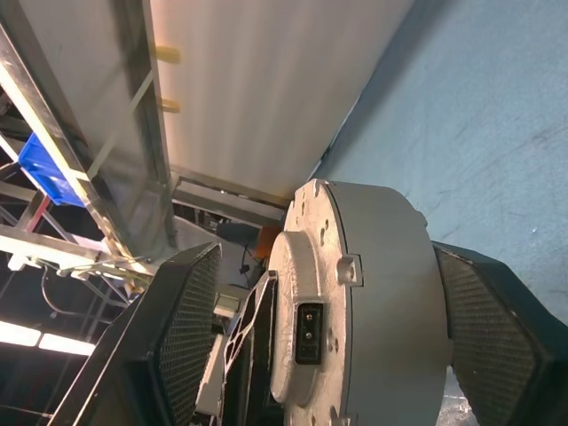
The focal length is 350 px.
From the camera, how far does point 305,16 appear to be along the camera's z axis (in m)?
0.588

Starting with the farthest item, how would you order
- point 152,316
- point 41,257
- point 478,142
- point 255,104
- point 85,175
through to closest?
point 41,257 → point 255,104 → point 85,175 → point 478,142 → point 152,316

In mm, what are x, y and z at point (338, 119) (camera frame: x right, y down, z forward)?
(129, -208, 766)

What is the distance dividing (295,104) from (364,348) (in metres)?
0.733

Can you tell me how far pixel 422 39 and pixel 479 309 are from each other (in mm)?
474

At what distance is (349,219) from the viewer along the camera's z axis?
9.3cm

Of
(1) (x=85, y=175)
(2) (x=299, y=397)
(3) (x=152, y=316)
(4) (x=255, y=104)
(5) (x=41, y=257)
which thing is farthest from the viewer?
(5) (x=41, y=257)

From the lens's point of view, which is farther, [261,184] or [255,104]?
[261,184]

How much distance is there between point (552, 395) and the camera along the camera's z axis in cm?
6.1

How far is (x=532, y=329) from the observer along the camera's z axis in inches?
2.48

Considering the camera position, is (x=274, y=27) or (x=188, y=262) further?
(x=274, y=27)

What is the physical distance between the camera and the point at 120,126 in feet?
2.043

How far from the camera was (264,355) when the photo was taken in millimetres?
113

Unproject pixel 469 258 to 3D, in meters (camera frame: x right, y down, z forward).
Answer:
(0.044, 0.010, 0.081)

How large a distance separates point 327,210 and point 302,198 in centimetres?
2.3

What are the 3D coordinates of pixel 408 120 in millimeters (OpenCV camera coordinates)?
(158, -115, 427)

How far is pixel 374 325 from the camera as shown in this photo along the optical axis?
7.9 centimetres

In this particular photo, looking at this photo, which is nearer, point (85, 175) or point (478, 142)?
point (478, 142)

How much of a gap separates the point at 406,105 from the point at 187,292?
44.2cm

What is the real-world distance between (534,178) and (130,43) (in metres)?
0.591

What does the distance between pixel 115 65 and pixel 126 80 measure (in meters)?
0.049

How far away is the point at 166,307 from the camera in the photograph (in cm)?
6.9

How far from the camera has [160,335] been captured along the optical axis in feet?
0.209
